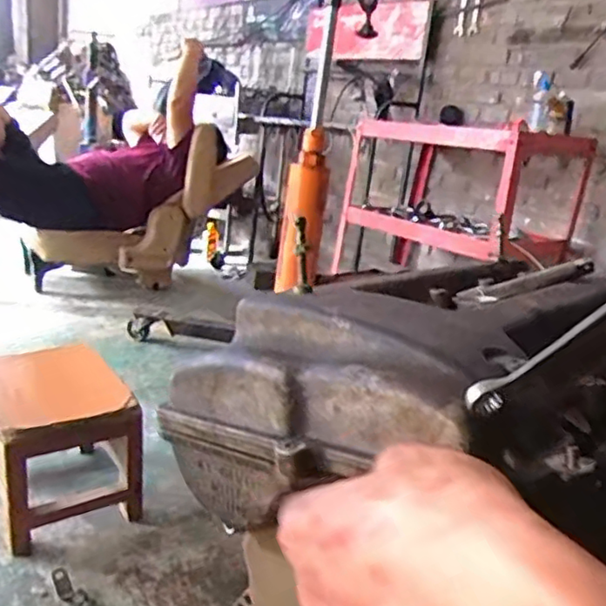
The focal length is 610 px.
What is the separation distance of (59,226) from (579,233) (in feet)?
5.743

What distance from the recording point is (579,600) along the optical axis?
4.75 inches

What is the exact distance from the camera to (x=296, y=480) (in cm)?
29.0

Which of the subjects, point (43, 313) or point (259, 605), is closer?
point (259, 605)

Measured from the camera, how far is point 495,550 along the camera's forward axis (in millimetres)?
138

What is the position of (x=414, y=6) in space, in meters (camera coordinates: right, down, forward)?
(0.443, -1.176, 2.450)

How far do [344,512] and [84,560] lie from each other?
0.911 m

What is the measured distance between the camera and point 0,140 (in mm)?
1939

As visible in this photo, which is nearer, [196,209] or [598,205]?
[598,205]

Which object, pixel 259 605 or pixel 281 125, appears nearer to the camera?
pixel 259 605

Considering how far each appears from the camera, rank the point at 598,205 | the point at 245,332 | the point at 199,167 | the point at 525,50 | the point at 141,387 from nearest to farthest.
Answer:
the point at 245,332, the point at 141,387, the point at 598,205, the point at 525,50, the point at 199,167

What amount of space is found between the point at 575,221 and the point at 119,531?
156.9cm

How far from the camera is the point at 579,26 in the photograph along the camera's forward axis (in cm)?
195.2

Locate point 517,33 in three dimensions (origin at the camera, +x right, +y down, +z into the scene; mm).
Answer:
(734, -922, 2121)

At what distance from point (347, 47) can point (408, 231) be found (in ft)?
2.899

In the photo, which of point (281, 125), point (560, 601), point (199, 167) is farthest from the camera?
point (281, 125)

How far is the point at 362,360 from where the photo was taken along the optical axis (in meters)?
0.303

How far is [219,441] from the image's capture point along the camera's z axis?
0.330 metres

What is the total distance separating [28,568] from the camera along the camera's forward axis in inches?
35.93

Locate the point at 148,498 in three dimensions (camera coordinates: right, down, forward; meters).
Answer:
(-0.290, 0.367, 1.127)

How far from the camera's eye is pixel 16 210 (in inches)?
79.67

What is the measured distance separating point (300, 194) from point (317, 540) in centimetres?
152.1

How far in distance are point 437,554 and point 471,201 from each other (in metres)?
2.176
